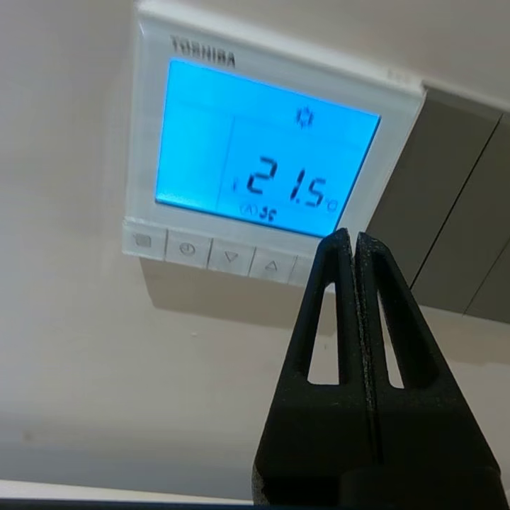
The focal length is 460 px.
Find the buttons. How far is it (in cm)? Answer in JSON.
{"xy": [230, 257], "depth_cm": 17.6}
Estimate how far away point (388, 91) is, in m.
0.140
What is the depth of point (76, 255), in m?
0.193
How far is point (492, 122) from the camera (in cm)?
15.3
